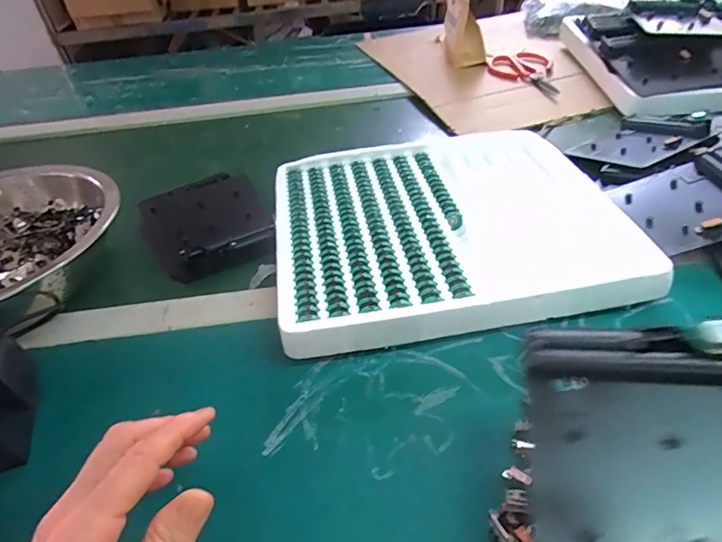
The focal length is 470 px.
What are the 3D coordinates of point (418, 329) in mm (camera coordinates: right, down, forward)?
(44, 45, 358)

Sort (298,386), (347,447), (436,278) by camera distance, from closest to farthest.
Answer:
1. (347,447)
2. (298,386)
3. (436,278)

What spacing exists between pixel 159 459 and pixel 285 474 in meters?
0.10

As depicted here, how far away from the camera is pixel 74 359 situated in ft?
1.31

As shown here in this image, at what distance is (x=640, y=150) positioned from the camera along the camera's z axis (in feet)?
1.78

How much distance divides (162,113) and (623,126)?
27.75 inches

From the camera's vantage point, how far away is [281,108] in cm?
76.0

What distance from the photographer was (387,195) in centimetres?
49.9

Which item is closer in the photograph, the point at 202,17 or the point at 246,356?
the point at 246,356

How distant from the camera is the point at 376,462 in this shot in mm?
310

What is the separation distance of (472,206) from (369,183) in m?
0.12

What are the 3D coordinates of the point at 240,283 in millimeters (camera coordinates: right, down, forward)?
(-116, 12, 447)

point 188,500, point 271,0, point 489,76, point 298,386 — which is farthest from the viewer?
point 271,0

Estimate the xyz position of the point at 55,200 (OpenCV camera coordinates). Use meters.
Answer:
(-0.350, -0.081, 0.533)

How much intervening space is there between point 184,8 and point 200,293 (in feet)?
6.30

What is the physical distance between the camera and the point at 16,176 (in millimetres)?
532

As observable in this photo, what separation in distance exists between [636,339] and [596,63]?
61.9 centimetres

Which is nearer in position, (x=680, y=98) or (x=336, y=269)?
(x=336, y=269)

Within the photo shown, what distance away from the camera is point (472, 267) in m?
0.41

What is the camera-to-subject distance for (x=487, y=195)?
50.7 cm

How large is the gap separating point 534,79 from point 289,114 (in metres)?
0.39

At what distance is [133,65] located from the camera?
3.022 feet
